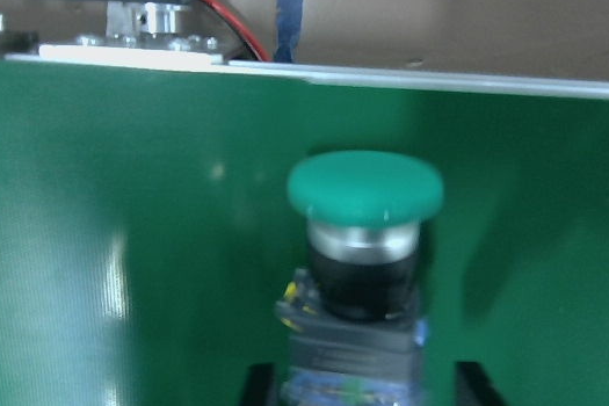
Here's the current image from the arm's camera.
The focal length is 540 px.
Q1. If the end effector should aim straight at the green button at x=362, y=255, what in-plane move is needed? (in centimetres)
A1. left by 0.2 and up by 4.5

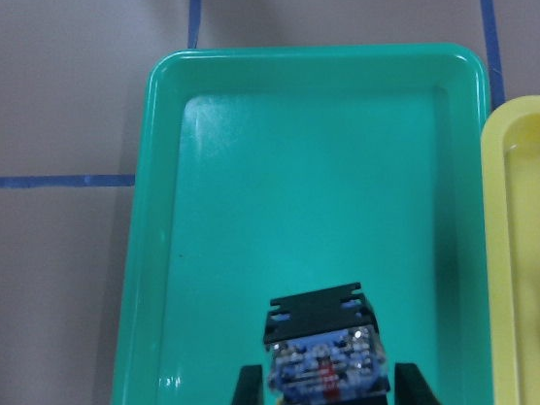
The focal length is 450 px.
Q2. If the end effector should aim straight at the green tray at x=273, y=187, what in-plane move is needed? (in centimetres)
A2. left by 2.8 and up by 6.7

